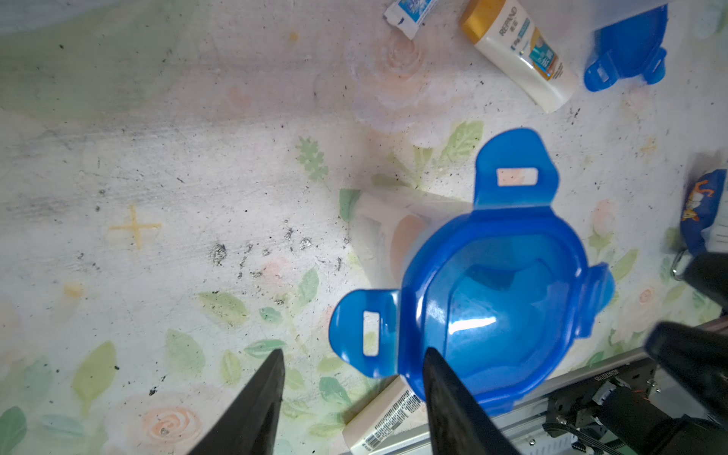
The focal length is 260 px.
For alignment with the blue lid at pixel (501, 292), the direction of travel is right.
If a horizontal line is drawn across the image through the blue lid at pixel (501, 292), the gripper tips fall below it.
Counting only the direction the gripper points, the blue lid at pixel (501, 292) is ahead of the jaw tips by 0.7 inches.
